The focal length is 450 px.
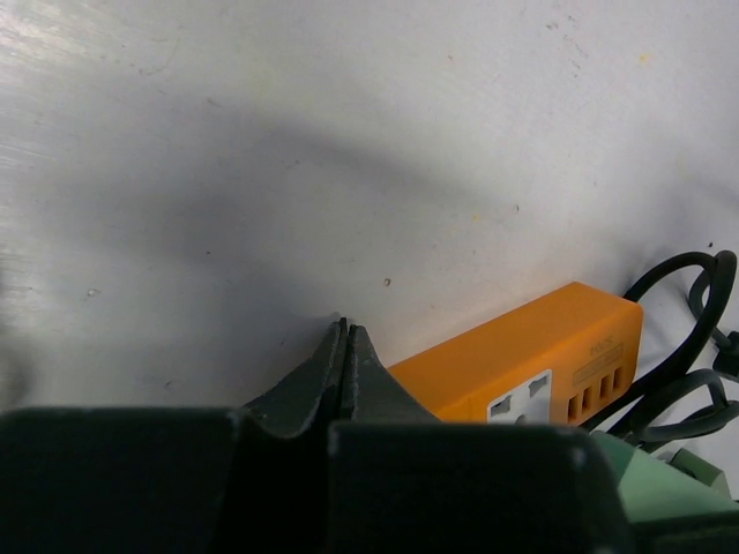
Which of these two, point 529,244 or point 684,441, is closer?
point 529,244

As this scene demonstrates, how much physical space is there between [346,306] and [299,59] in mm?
76

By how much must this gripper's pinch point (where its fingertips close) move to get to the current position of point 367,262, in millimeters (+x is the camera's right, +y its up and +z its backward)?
(6, 23, -2)

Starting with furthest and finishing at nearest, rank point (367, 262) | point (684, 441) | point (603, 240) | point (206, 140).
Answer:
point (684, 441)
point (603, 240)
point (367, 262)
point (206, 140)

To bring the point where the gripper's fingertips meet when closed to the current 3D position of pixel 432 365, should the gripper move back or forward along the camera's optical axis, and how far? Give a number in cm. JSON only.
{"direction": "forward", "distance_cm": 1.9}

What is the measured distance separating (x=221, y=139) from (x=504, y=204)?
4.31 inches

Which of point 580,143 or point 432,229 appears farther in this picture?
point 580,143

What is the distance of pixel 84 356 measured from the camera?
0.376ft

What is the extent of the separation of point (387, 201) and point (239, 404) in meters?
0.08

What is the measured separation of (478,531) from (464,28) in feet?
0.50

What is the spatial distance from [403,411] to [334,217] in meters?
0.08

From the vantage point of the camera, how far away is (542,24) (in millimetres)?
160

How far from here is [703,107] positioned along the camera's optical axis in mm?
231

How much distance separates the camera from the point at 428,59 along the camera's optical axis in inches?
5.55

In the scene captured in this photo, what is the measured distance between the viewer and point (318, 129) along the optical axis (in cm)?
12.9

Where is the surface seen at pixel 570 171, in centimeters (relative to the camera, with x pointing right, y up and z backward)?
(8.7, 4.6, -19.2)

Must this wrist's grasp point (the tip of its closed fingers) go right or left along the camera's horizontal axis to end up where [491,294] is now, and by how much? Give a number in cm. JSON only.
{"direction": "right", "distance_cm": 5.7}

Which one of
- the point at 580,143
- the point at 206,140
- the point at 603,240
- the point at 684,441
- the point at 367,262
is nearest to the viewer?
the point at 206,140

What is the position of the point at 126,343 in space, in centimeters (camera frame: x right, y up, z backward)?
(-6.4, -1.7, -11.9)

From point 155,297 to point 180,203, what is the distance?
26 mm

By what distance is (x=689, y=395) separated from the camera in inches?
13.39

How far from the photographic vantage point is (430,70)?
143mm

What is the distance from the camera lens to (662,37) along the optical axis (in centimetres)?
19.8

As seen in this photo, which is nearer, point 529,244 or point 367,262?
point 367,262

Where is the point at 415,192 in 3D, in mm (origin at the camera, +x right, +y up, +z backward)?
(16, 30, -153)

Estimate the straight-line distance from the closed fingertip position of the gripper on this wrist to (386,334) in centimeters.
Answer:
2.0

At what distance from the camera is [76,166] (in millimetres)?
102
